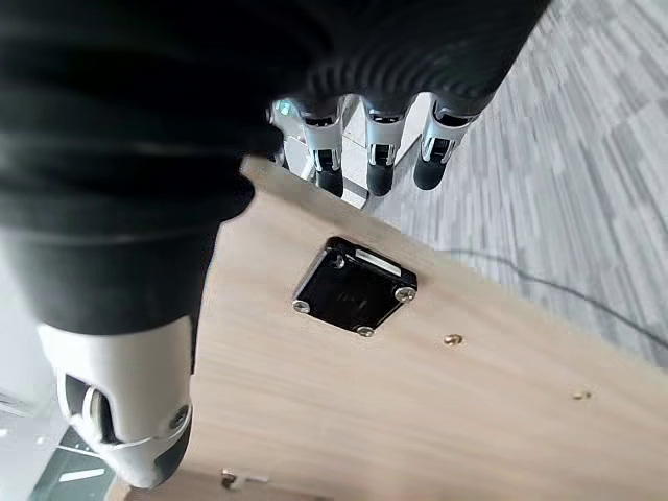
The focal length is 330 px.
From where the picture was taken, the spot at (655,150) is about 81.6 cm away.
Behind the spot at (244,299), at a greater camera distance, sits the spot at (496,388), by 4.1 cm.
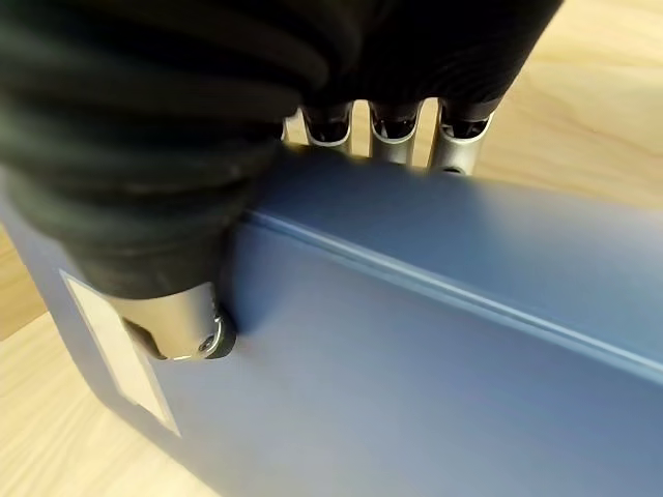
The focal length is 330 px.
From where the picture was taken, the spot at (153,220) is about 6.2 cm away.
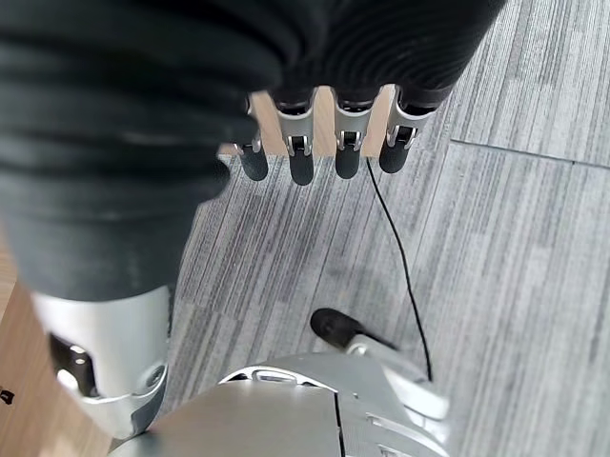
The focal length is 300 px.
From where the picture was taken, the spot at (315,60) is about 6.8 cm away.
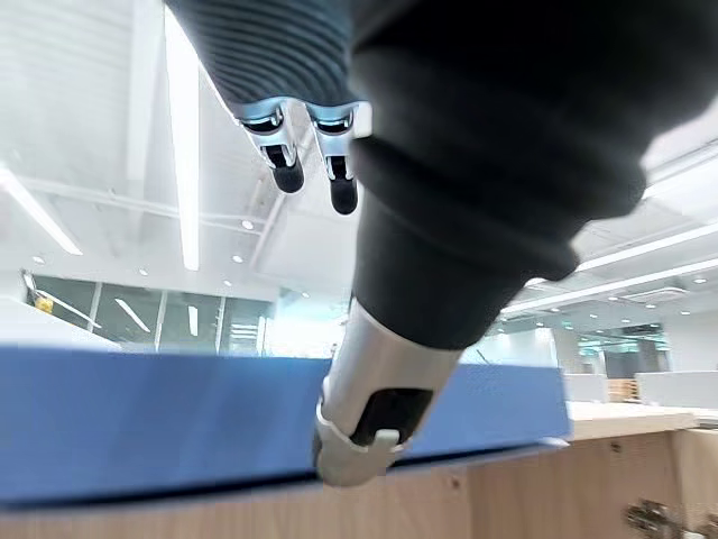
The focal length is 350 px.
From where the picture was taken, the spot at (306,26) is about 6.5 cm away.
